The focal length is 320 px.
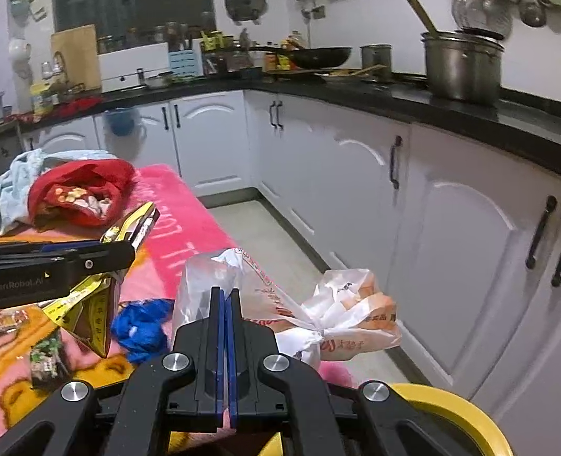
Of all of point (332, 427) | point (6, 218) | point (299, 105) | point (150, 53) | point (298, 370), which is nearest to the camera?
point (332, 427)

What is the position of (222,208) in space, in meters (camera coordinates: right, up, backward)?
(-0.344, 0.115, -1.877)

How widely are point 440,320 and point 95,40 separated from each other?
2.313 m

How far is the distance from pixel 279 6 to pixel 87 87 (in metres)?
1.470

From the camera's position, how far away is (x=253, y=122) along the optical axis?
5.405ft

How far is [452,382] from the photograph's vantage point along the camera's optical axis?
62.7cm

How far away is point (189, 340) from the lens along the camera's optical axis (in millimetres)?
93

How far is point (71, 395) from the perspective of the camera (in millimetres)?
58

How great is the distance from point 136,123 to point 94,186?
3.661 ft

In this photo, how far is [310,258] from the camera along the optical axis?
1408 millimetres

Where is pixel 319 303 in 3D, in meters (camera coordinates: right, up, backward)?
(0.021, -0.039, -0.165)

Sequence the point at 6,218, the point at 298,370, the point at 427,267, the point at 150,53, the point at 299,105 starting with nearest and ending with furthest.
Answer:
the point at 298,370
the point at 6,218
the point at 427,267
the point at 299,105
the point at 150,53

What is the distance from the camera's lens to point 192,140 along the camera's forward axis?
5.384 feet

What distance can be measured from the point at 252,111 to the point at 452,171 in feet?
4.115

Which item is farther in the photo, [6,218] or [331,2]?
[331,2]

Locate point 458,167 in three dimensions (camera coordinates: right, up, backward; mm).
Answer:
(350, 111, -549)

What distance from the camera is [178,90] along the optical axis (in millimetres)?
1510

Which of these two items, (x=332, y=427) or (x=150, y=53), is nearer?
(x=332, y=427)

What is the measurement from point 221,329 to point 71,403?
5.5cm

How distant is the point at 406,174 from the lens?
699 mm

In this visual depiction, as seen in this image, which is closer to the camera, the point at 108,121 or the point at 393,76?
the point at 393,76

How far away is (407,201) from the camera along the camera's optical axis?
0.714 metres

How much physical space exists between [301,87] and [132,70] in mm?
1413
